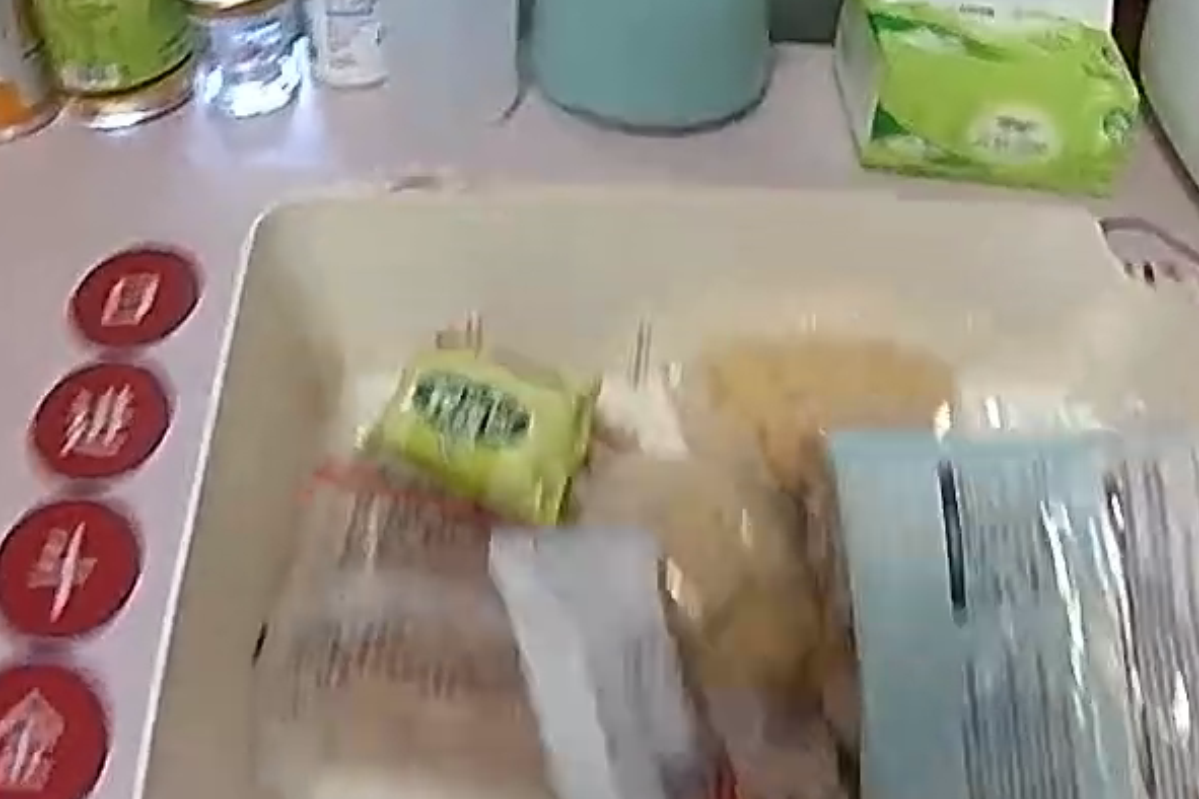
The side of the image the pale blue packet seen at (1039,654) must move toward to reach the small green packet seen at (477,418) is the left.
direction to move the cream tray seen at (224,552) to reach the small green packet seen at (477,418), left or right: right
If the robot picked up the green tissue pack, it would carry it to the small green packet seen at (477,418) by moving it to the left in the frame.
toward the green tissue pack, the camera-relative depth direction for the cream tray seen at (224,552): farther
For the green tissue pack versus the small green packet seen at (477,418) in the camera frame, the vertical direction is up.
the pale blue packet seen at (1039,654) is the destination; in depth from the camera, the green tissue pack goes closer
